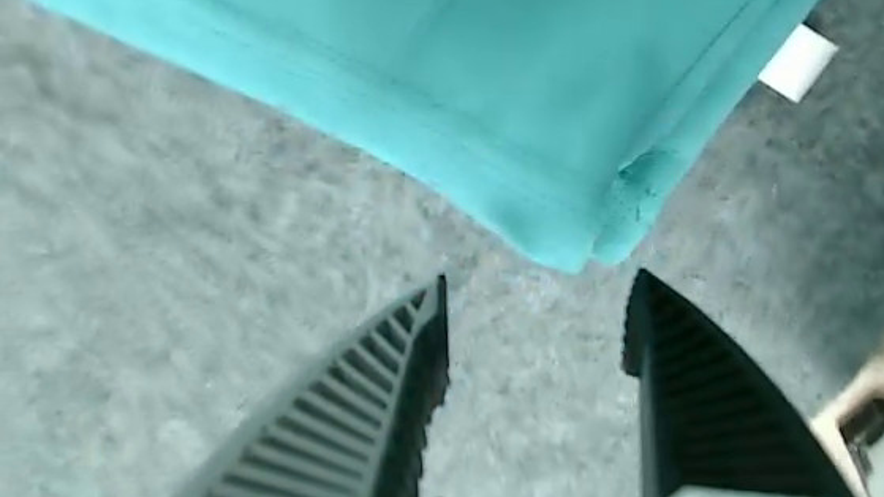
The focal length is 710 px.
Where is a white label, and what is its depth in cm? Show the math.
Location: (794, 59)
Edge pixels: (779, 49), (817, 77)
Span in pixels = sqrt((817 - 779)**2 + (77 - 49)**2) = 47 px
Physical span ~ 1.0 cm
Depth = focal length * physical span / span in pixels = 710 * 1.0 / 47 = 15.1 cm
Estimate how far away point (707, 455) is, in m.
0.09
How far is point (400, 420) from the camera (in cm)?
9.7
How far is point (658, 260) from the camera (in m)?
0.17
